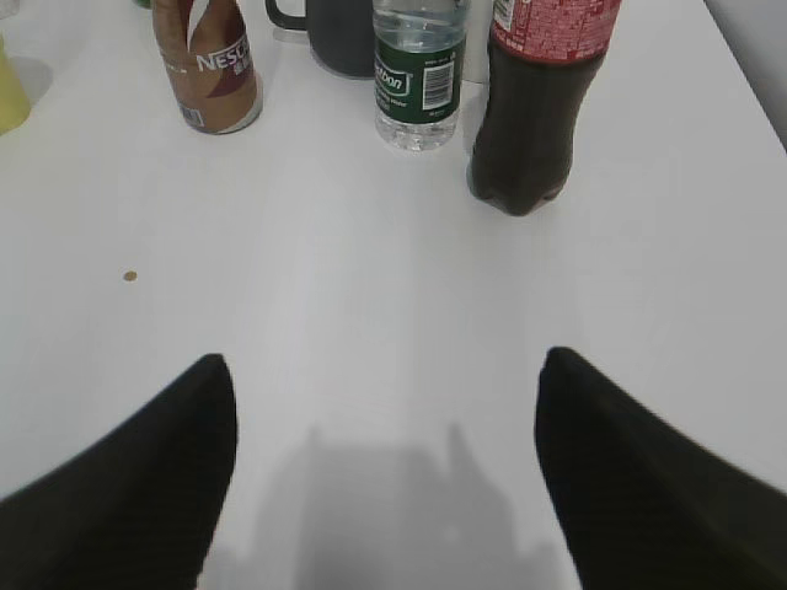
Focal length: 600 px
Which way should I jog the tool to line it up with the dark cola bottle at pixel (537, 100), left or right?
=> The dark cola bottle at pixel (537, 100)? right.
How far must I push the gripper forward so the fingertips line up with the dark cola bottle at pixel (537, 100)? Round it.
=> 21 centimeters along the approach axis.
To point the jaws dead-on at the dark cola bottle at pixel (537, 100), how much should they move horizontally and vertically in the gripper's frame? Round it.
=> Go 8 centimeters to the right and 3 centimeters up.
